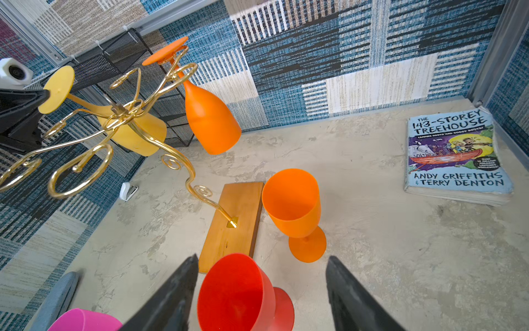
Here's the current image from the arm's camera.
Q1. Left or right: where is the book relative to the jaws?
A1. right

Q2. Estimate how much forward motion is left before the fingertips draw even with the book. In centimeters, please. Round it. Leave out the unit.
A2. 24

